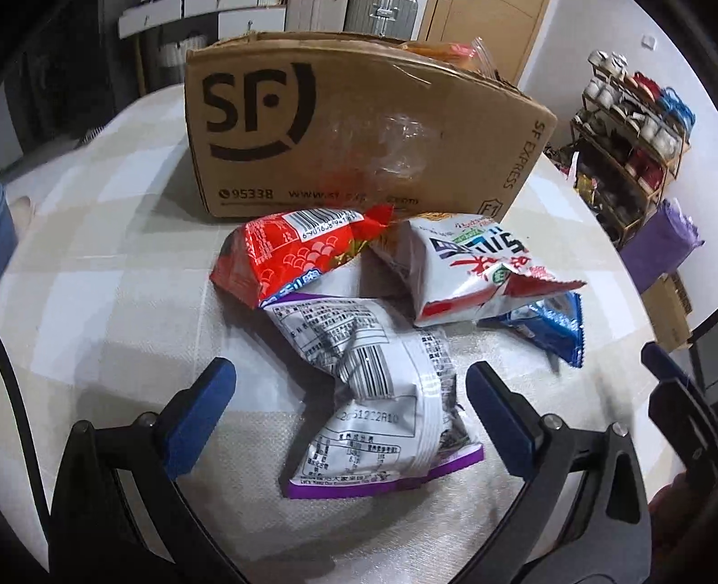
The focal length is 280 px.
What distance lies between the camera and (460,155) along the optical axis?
134 mm

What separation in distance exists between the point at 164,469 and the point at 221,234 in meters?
0.144

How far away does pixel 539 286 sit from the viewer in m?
0.107

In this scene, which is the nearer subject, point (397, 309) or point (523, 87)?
point (397, 309)

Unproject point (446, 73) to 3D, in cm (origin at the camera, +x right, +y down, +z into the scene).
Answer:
(4.1, -10.0, 9.4)

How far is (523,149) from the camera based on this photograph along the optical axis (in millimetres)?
130

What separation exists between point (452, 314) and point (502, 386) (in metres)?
0.035

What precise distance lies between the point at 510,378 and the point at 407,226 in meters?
0.106

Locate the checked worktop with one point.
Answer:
[110, 292]

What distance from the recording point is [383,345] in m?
0.098

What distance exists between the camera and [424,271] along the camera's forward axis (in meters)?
0.109

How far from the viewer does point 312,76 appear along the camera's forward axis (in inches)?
3.62

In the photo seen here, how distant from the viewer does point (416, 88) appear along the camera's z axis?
0.332ft

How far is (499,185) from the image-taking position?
0.503 feet

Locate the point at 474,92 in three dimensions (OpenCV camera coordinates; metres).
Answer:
(0.057, -0.097, 0.102)

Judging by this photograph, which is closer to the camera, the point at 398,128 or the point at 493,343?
the point at 398,128

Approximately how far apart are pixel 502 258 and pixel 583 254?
0.210 meters

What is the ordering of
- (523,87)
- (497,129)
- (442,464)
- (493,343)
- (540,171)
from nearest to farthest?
(442,464) → (497,129) → (493,343) → (540,171) → (523,87)
